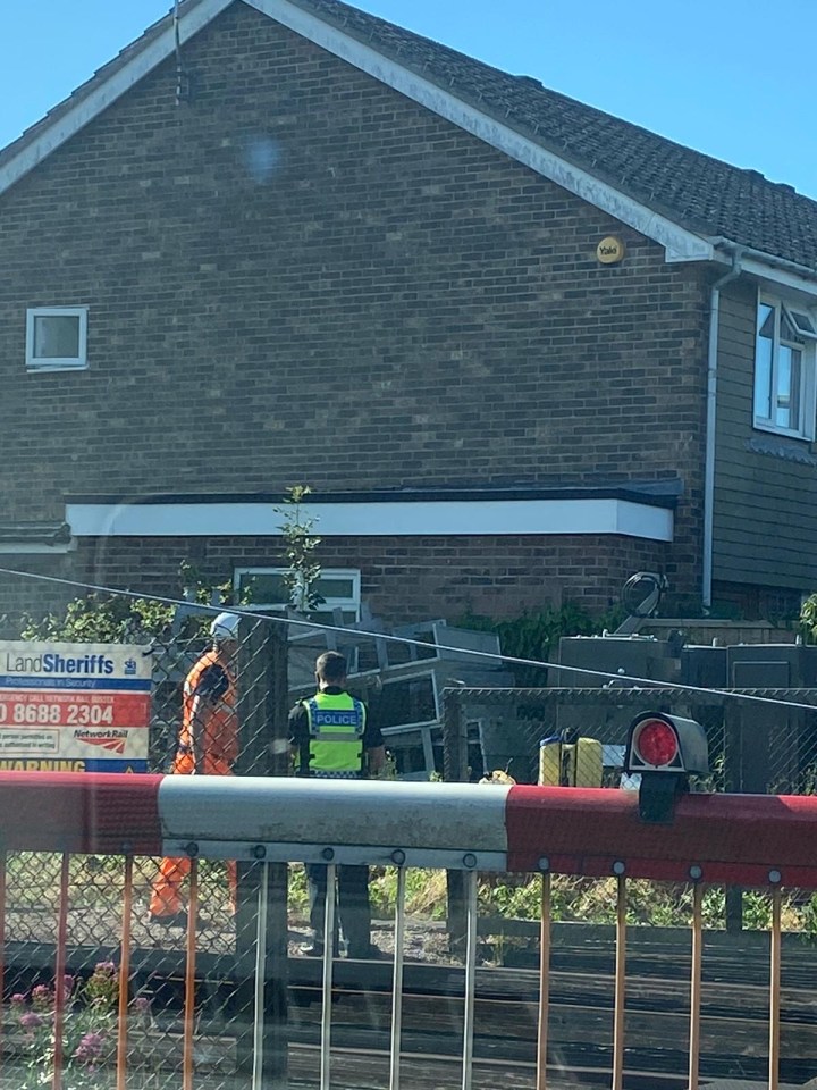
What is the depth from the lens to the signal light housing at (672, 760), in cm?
398.2
